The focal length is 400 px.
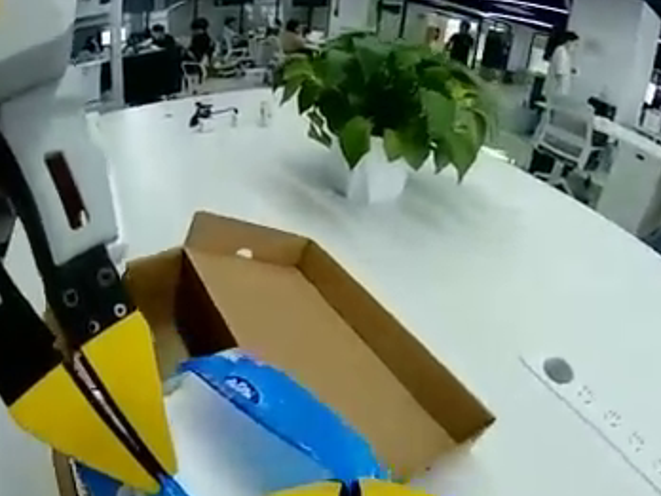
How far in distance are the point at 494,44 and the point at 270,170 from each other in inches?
241.36

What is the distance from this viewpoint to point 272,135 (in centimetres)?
105.0

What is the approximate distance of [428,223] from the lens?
66.3 centimetres

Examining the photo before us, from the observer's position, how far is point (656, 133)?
366.5cm

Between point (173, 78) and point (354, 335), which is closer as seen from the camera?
point (354, 335)

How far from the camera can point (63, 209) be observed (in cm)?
9.6

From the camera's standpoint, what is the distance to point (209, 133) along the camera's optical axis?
1.060m

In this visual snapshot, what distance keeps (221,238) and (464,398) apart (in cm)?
28.5

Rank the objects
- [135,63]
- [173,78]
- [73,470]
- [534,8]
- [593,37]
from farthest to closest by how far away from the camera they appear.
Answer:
1. [534,8]
2. [593,37]
3. [173,78]
4. [135,63]
5. [73,470]

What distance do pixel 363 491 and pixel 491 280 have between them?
1.607 feet

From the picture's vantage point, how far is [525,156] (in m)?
3.642

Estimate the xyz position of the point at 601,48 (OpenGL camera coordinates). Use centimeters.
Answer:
(341.9, 277.6, -387.7)

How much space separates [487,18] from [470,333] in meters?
6.606

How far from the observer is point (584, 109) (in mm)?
2559

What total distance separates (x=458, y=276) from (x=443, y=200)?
0.256 m

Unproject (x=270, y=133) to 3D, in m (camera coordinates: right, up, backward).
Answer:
(-0.164, 0.315, -1.062)

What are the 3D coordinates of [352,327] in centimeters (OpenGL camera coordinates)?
(2.2, -8.1, -40.1)

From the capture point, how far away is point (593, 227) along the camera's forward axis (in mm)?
746

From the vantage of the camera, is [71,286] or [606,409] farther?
[606,409]

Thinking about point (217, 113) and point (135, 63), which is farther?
point (135, 63)

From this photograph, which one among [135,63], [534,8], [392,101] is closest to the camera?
[392,101]

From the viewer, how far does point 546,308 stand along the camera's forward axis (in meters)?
0.483

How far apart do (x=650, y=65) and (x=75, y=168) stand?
6.258 meters
